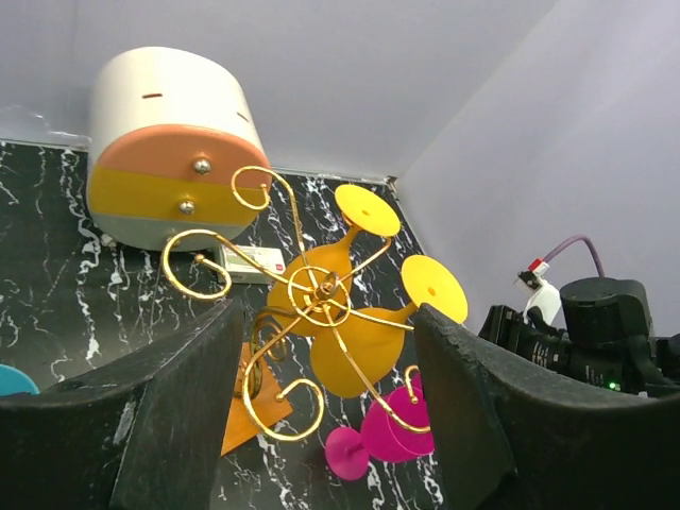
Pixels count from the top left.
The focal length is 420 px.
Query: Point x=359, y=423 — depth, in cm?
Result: 65.0 centimeters
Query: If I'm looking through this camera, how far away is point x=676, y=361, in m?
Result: 0.376 meters
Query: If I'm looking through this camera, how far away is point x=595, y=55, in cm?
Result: 73.3 centimeters
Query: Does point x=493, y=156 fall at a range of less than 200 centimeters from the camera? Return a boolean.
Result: true
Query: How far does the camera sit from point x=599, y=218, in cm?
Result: 72.7 centimeters
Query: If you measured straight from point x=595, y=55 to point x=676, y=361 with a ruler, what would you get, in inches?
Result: 23.6 inches
